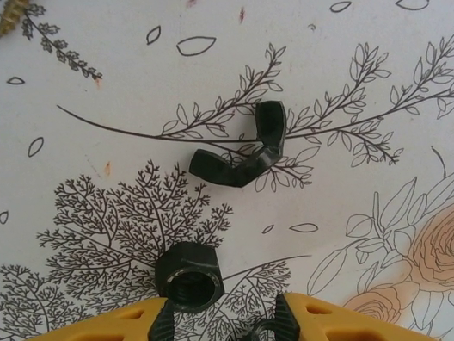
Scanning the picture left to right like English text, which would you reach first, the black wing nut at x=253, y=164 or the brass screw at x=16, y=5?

the brass screw

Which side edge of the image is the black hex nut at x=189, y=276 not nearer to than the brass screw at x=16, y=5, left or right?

left

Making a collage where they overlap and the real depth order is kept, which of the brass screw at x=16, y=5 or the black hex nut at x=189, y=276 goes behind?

the black hex nut

